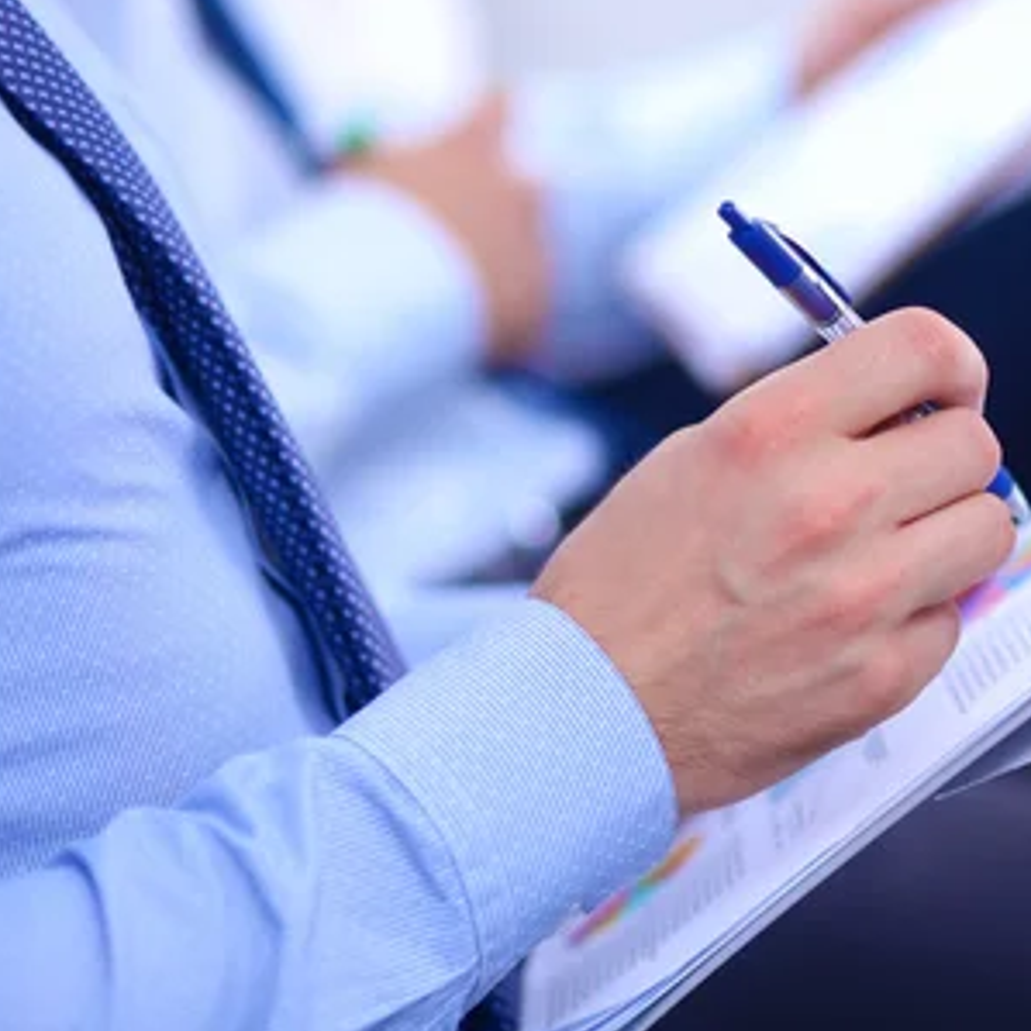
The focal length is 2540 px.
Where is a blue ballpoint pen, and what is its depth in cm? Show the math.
Pixel: (829, 308)
Endpoints: (722, 205), (1029, 518)
Span in the image = √((1029 − 722)² + (518 − 205)²) = 438 px
Actual span ≈ 9.3 cm
Depth = focal length × actual span ÷ span in the image = 2540 × 9.3 ÷ 438 = 53.9 cm
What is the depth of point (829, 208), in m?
0.777
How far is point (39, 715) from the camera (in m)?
0.516
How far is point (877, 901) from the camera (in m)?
0.688
